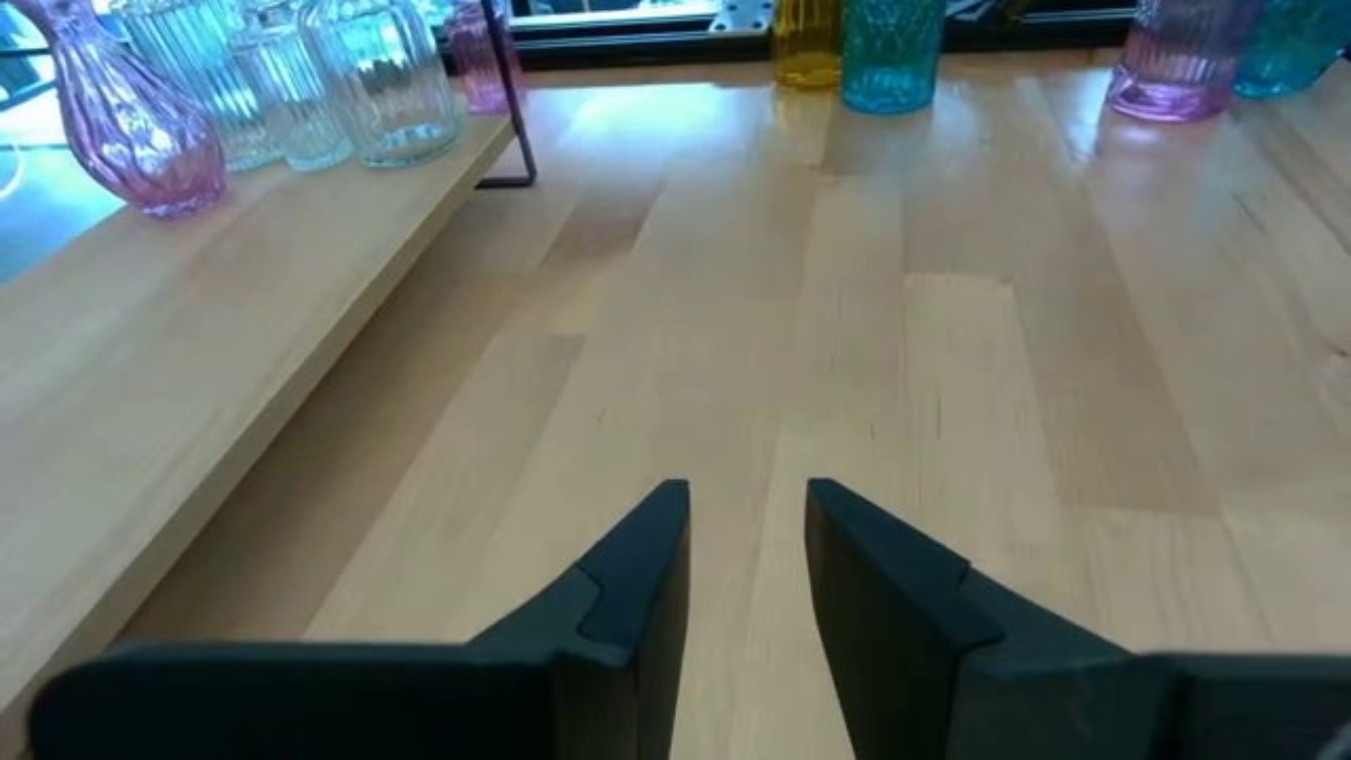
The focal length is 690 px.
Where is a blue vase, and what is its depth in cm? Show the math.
Location: (893, 34)
Edge pixels: (842, 53), (937, 58)
Size in the image = sqrt((937 - 842)^2 + (58 - 53)^2) = 95 px
Real size: about 6.1 cm
Distance from the camera = focal length * real size / size in the image = 690 * 6.1 / 95 = 44.3 cm
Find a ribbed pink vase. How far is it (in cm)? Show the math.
Location: (142, 140)
Edge pixels: (71, 144), (144, 68)
Size in the image = sqrt((144 - 71)^2 + (144 - 68)^2) = 105 px
Real size: about 5.1 cm
Distance from the camera = focal length * real size / size in the image = 690 * 5.1 / 105 = 33.5 cm
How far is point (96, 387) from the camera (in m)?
0.255
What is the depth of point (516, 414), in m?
0.283
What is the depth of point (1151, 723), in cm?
3.8
